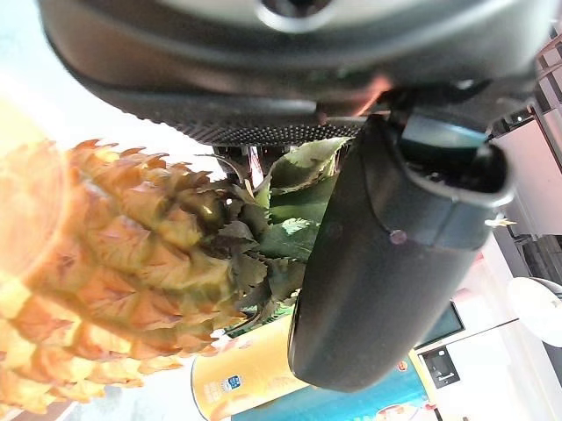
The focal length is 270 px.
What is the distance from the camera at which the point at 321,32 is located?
42 millimetres

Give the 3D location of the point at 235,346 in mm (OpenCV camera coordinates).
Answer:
(-54, 116, 250)

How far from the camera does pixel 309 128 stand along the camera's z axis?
66mm

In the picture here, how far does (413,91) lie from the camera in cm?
5.2

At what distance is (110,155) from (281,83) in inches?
2.62

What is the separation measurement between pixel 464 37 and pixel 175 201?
7.9cm

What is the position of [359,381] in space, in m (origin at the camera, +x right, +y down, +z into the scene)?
(0.021, 0.052, 0.086)

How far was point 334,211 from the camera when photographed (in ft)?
0.22

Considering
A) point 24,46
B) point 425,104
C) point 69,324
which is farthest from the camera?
point 24,46

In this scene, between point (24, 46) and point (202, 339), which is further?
point (24, 46)

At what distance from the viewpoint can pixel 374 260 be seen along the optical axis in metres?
0.06

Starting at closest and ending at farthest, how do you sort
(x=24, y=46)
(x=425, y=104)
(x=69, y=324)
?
(x=425, y=104), (x=69, y=324), (x=24, y=46)

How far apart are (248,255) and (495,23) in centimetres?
8.0

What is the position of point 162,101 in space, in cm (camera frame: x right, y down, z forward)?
(-2.6, -2.4, 5.2)

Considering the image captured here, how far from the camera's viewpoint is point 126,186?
8.1cm

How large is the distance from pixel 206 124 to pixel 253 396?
9.91 inches

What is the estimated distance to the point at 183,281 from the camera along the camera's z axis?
0.274 feet

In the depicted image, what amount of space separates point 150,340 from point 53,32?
0.270 feet

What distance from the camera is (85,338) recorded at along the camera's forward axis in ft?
0.26

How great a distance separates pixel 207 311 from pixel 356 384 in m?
0.05

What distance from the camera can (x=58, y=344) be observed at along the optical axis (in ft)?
0.25

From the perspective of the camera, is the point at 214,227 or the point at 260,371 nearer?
the point at 214,227

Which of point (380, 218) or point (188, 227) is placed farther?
point (188, 227)
